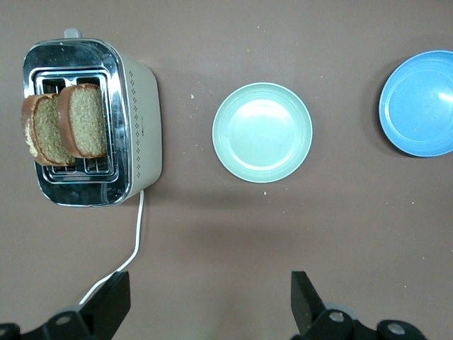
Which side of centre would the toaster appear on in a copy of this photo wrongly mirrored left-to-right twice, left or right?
left
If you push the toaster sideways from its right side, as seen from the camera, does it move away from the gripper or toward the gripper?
away from the gripper
